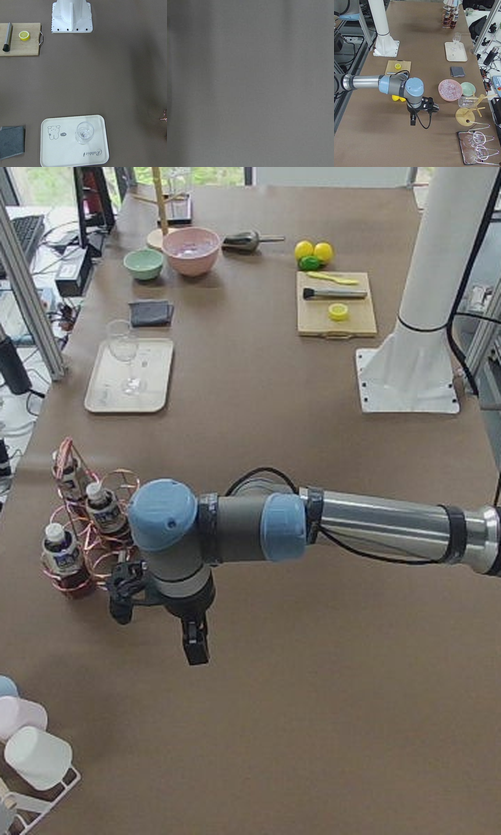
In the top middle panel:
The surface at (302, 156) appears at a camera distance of 0.378 m.
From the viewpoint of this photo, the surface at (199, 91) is 0.376 m away.
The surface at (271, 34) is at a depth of 0.382 m.
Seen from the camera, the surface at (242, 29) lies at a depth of 0.381 m.
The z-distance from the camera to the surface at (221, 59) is 0.378 m.
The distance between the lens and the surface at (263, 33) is 0.382 m.
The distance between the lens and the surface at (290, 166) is 0.377 m.
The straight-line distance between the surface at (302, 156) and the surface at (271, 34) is 0.169 m.
